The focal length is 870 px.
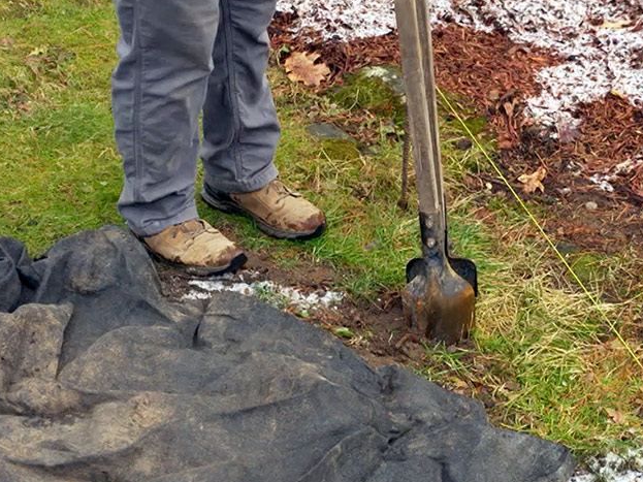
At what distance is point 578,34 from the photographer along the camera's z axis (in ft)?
15.3

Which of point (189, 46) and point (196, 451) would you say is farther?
point (189, 46)

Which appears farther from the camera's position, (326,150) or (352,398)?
(326,150)

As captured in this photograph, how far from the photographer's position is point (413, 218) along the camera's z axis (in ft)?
11.7

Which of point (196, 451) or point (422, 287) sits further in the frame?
point (422, 287)

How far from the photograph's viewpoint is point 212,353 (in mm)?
2568

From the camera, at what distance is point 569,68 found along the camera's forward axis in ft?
14.5

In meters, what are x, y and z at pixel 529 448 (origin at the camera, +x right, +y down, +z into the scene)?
(0.60, 0.60, 2.46)

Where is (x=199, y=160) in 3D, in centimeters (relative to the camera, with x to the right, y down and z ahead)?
(-55, -36, 396)

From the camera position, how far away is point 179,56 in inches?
113

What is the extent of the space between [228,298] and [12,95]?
6.92ft

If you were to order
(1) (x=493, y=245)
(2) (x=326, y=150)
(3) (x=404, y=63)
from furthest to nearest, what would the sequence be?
(2) (x=326, y=150) > (1) (x=493, y=245) > (3) (x=404, y=63)

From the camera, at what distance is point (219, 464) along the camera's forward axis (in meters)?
2.13

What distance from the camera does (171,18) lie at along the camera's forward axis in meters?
2.74

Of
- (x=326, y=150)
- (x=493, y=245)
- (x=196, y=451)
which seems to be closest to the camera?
(x=196, y=451)

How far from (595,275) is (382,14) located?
2.38m

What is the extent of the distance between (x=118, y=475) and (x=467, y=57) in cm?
323

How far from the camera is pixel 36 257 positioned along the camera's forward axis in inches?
120

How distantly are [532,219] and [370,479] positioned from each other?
1642 mm

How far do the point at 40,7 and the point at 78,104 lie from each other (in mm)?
1221

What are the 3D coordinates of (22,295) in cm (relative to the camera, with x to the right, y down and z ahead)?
(-94, 17, 280)

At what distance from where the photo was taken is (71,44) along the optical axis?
485cm

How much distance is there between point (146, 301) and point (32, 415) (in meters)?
0.59
